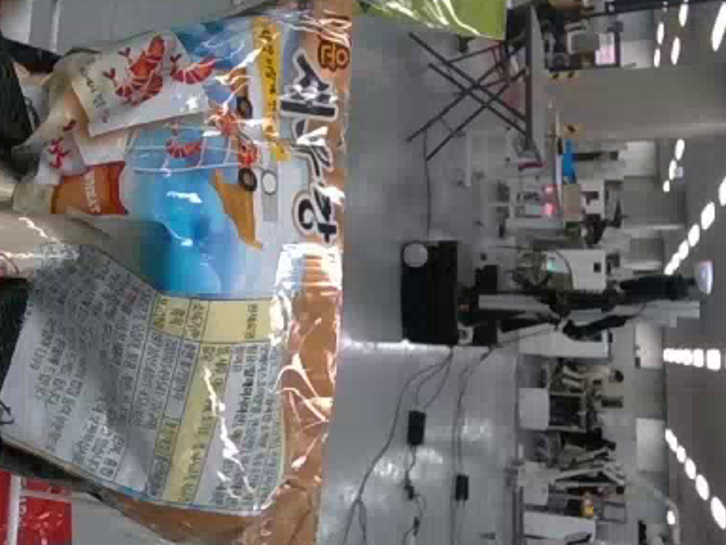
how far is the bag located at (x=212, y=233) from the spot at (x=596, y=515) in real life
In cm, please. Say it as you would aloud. six hundred six centimetres
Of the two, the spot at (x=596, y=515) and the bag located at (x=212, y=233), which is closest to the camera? the bag located at (x=212, y=233)
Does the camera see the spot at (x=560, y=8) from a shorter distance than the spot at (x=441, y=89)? no
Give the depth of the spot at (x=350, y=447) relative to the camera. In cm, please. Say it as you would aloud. three hundred twenty-two centimetres
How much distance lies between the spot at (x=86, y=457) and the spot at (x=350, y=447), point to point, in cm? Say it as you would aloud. three hundred twelve centimetres
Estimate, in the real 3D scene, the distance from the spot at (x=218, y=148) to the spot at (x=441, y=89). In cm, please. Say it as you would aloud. four hundred forty-seven centimetres
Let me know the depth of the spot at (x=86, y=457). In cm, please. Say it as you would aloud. eighteen centimetres
